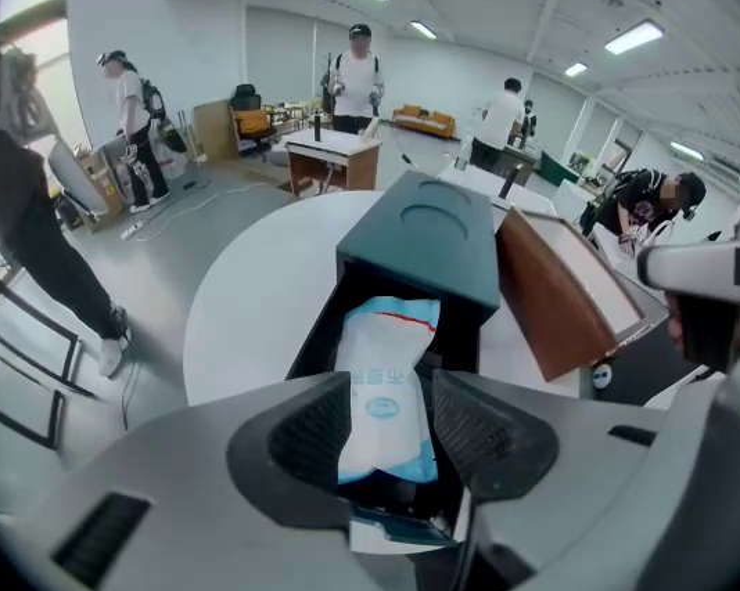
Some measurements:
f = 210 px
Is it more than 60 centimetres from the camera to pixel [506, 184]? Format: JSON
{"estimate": true}
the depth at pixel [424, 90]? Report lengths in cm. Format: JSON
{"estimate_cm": 408.0}
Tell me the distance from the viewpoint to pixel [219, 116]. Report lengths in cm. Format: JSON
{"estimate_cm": 223.9}
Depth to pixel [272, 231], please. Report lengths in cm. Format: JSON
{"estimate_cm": 29.3}
